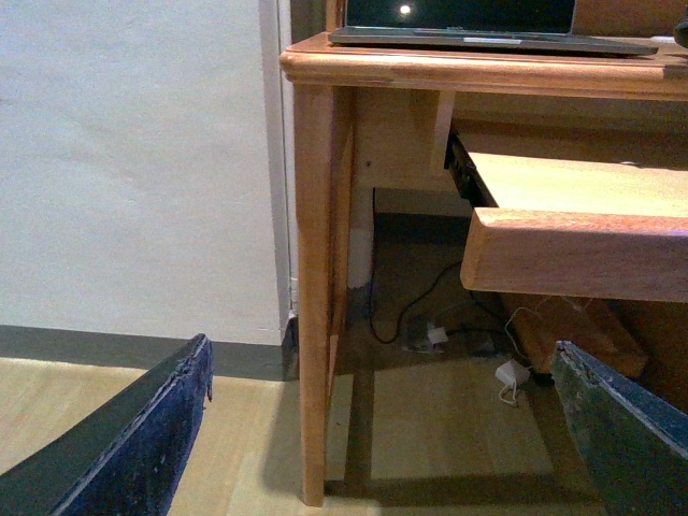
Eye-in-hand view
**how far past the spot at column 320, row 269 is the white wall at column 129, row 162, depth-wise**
About 26.4 centimeters

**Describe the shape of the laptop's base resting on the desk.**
The laptop's base is a thin, flat slab.

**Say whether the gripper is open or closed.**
It is open.

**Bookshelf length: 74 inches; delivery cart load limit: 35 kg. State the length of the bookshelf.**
The bookshelf is 74 inches long.

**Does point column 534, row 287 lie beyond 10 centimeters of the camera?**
Yes

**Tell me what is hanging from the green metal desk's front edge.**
The desk is brown wood, not green metal.

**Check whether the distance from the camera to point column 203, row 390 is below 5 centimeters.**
No

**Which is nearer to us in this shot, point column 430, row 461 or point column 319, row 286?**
Point column 319, row 286

